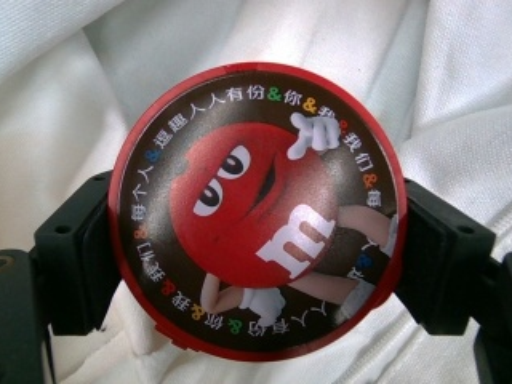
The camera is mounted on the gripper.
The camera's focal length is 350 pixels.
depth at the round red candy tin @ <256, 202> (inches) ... 2.6
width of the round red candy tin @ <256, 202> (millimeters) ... 58
